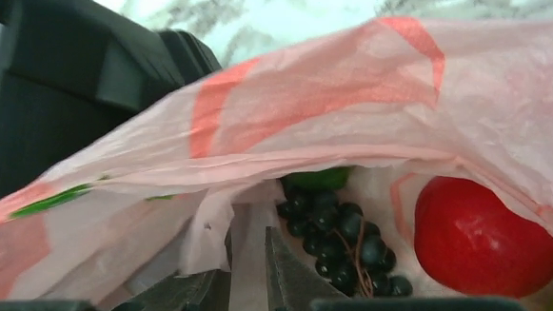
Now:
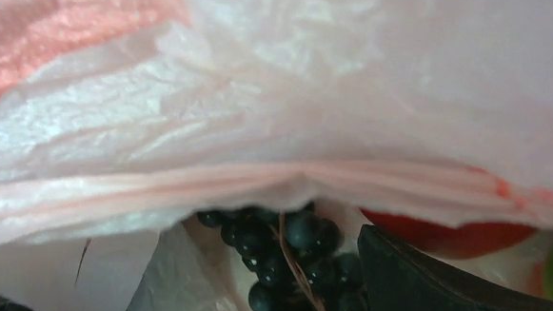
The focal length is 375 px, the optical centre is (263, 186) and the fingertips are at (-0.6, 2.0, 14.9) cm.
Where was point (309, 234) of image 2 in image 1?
[378, 255]
